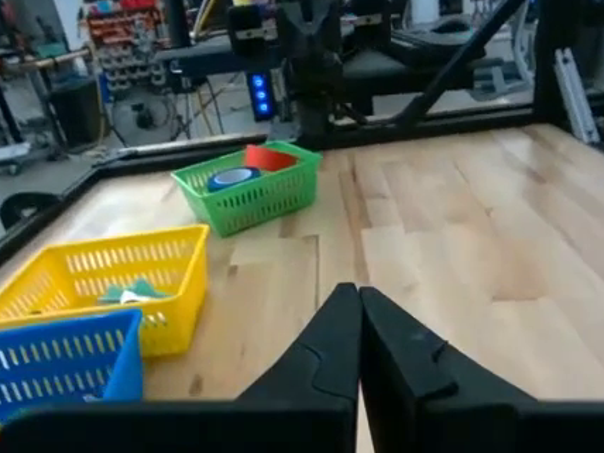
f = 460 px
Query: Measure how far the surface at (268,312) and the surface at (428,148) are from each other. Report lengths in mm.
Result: 441
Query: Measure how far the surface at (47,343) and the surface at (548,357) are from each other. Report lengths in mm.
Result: 396
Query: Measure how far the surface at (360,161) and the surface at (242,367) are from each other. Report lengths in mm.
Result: 438
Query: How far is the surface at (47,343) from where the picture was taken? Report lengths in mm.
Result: 356
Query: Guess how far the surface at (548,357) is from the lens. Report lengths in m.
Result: 0.361
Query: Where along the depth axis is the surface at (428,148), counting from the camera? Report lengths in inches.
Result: 29.6
